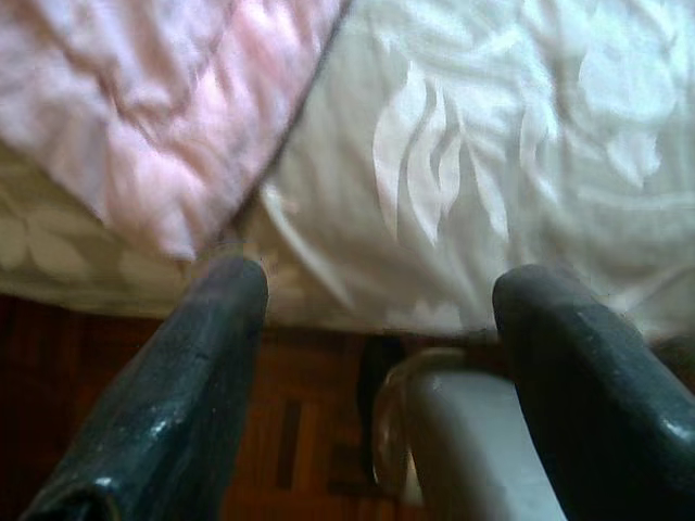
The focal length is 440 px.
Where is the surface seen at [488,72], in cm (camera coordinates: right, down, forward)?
(7.5, -9.9, 23.0)

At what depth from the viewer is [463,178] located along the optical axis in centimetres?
23.0

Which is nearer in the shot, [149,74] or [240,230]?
[149,74]

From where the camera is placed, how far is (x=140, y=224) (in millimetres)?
210

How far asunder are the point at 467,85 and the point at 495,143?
0.03 meters

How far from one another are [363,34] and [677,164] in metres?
0.18

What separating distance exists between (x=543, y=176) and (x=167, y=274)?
215mm

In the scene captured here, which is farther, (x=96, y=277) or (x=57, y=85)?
(x=96, y=277)

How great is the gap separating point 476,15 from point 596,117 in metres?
0.08

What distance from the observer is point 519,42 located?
0.23 metres

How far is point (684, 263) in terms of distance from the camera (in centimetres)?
23.8

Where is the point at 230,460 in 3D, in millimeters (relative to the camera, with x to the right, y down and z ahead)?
(-20, 34, 74)

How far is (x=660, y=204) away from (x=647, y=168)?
21mm

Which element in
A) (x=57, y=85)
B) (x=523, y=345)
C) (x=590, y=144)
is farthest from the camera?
(x=590, y=144)

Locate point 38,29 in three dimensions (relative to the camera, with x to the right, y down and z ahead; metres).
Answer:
(-0.137, -0.102, 0.194)

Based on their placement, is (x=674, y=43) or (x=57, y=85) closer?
(x=57, y=85)

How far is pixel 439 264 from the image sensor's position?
0.785ft

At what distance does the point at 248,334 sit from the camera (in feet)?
0.27

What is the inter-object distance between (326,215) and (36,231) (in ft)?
0.53

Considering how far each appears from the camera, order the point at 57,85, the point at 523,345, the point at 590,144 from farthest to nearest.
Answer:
the point at 590,144
the point at 57,85
the point at 523,345

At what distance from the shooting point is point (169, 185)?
8.12 inches

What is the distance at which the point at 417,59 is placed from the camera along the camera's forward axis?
22.8cm

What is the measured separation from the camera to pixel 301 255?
0.791 ft
